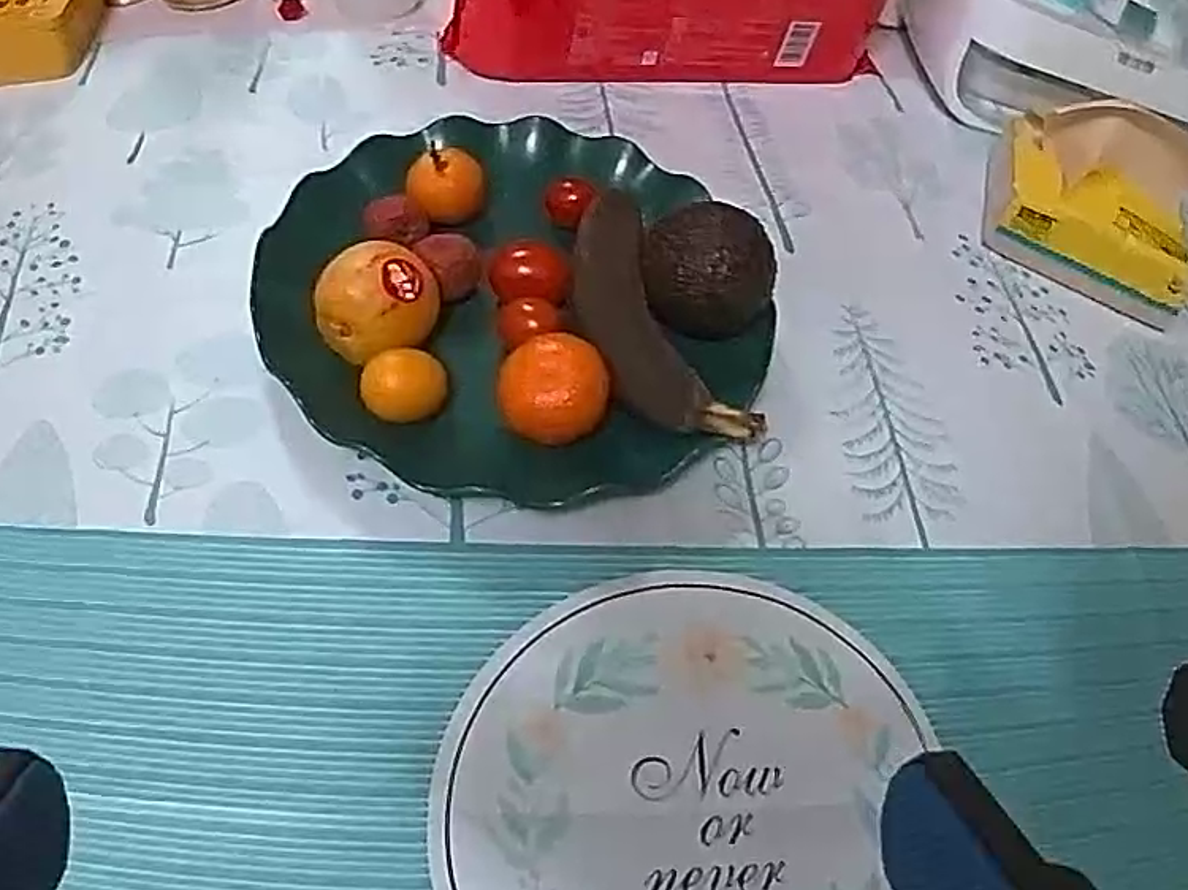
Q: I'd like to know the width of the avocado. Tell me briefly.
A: 5.9cm or so.
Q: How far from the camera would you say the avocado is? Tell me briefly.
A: Looks like 40.5cm.
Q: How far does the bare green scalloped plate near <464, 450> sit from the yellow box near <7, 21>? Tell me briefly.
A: Somewhere around 42.3cm.
